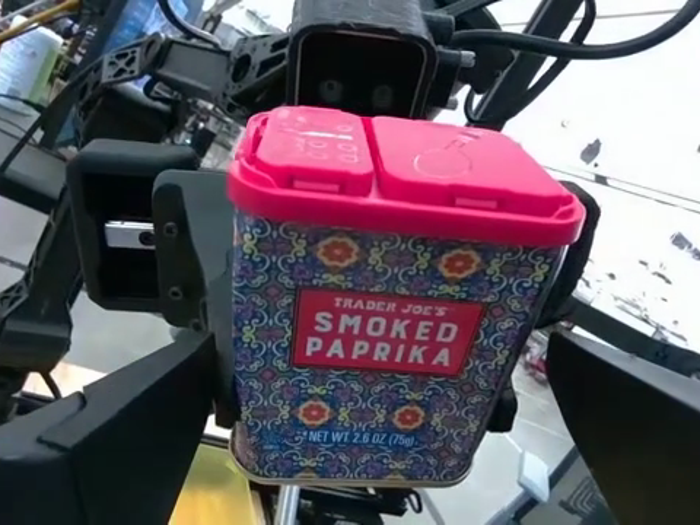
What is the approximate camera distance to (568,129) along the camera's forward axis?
4438mm

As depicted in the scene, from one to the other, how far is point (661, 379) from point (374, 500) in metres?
0.79

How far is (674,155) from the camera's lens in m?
3.42

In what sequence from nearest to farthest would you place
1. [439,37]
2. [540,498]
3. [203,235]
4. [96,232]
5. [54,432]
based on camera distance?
1. [54,432]
2. [203,235]
3. [96,232]
4. [439,37]
5. [540,498]

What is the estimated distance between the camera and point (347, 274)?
0.08 meters

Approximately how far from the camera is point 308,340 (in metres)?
0.09

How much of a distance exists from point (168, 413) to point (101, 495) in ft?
0.07

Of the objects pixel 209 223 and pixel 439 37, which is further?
pixel 439 37

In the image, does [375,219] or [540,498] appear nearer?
[375,219]

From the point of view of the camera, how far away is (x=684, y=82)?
129.91 inches

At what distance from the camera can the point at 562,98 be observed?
4.47m

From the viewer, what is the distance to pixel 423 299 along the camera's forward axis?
8.3 centimetres

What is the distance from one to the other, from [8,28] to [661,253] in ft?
13.21

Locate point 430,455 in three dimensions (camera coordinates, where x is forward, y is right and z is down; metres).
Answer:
(0.105, 0.018, 0.043)

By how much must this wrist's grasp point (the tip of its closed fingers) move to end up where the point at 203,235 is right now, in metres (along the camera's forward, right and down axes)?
(0.032, -0.053, -0.028)

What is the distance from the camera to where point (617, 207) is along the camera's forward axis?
154.83 inches

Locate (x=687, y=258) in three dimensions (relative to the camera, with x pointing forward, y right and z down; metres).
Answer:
(3.354, 2.395, -0.026)

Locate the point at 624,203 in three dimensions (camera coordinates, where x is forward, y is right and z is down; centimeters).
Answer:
(387.0, 224.4, -48.3)

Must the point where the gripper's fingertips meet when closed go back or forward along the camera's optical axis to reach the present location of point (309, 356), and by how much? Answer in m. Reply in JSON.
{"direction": "back", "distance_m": 0.021}

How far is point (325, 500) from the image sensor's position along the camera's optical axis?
732 mm

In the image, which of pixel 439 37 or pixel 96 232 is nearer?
pixel 96 232

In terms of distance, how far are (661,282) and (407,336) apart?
13.734 ft

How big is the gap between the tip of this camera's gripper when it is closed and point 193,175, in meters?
0.08

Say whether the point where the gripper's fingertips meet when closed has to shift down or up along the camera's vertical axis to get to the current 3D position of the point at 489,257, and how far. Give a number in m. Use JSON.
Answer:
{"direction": "up", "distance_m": 0.021}

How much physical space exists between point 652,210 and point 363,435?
422.8 cm

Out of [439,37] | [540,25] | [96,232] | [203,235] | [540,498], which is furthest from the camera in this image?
[540,498]
